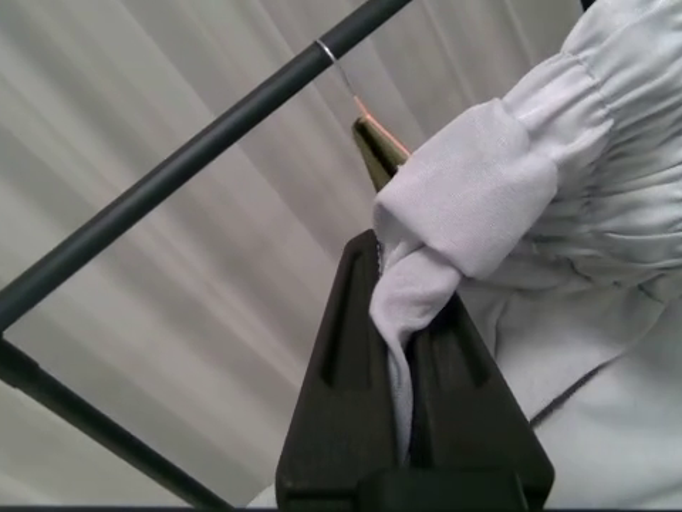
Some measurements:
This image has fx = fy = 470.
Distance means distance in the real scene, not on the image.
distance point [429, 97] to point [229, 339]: 0.787 metres
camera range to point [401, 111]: 1.137 metres
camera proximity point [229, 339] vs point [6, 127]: Point [6, 127]
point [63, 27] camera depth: 0.791 metres
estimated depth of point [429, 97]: 1.170 metres
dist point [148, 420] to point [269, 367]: 0.305 metres
